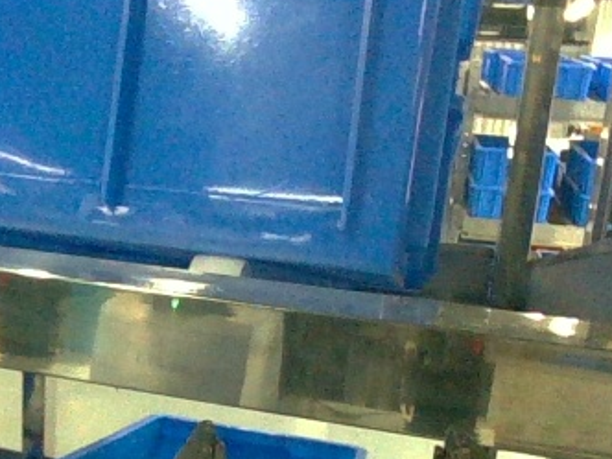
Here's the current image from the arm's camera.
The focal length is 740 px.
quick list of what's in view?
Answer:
blue bins, metal rail, upright post, shelving, dark gripper tips
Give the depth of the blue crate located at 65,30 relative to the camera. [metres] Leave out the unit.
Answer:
0.321
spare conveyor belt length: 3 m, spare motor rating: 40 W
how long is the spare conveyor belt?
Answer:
3 m
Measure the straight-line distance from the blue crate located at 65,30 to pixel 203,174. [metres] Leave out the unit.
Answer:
0.089
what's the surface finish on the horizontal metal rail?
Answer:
shiny, reflective metal
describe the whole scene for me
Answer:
A large blue plastic bin sits on a shiny metal rail and fills much of the upper view. Below the rail is part of another blue bin, with dark gripper tips at the bottom edge. Shelves holding more blue bins are in the background on the right, behind a metal post.
